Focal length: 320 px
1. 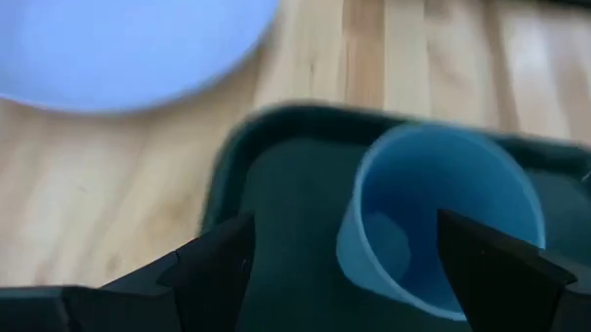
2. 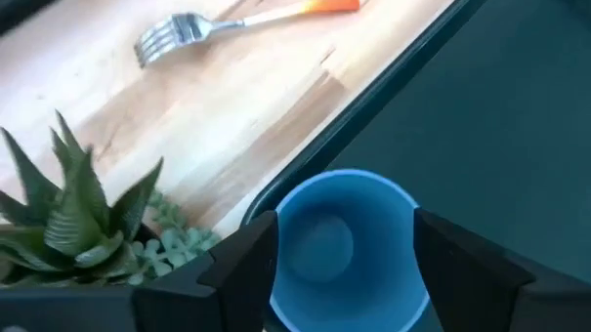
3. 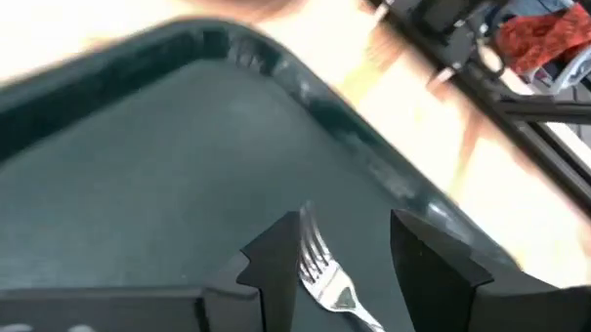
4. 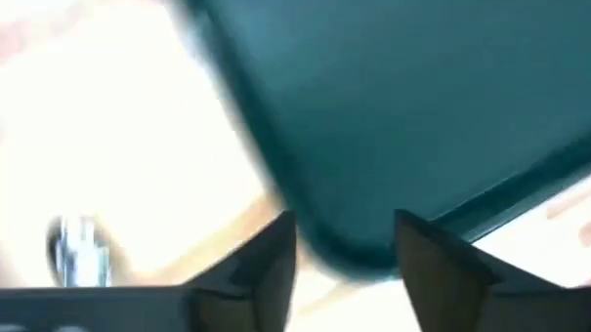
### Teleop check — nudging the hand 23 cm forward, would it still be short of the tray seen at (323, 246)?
No.

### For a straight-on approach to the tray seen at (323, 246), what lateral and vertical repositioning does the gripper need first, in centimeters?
Left by 0.5 cm, down by 7.3 cm.

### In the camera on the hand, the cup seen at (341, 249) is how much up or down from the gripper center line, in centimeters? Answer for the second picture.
Down by 8.8 cm.

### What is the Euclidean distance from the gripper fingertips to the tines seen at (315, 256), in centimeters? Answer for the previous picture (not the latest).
8.9 cm.

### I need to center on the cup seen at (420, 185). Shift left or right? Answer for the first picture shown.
Right.

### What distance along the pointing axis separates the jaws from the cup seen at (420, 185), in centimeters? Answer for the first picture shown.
8.1 cm.

